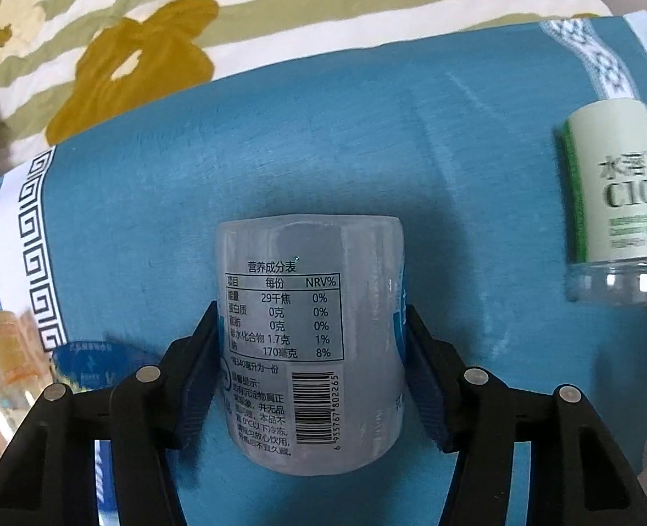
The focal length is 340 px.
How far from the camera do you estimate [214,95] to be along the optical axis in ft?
0.545

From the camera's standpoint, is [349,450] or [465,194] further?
[465,194]

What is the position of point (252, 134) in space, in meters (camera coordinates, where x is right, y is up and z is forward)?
(-0.036, 0.065, 0.161)

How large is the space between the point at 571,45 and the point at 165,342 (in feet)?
1.141

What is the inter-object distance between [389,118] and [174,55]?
0.341m

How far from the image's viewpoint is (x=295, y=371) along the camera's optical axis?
0.254 ft

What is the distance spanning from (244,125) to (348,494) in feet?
0.687

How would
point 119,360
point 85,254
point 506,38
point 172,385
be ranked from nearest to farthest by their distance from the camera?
point 172,385
point 119,360
point 85,254
point 506,38

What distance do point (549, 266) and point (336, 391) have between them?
15.4 cm

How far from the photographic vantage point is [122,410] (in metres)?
0.061

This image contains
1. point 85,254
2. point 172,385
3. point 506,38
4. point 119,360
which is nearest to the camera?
point 172,385

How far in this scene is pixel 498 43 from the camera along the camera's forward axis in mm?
174

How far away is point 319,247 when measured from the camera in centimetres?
7.8

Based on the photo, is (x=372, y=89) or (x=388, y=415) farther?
(x=372, y=89)

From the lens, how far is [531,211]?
6.45 inches

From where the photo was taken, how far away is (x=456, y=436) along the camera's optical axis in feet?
0.216

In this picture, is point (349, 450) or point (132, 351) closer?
point (349, 450)

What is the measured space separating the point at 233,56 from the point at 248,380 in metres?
0.393

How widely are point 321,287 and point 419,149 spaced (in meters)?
0.117

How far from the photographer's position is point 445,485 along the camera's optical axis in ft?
0.528

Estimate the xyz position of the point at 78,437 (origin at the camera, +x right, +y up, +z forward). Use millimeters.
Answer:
(-57, -44, 57)

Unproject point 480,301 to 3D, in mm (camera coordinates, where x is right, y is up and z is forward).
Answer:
(81, -21, 162)

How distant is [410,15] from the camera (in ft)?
1.139
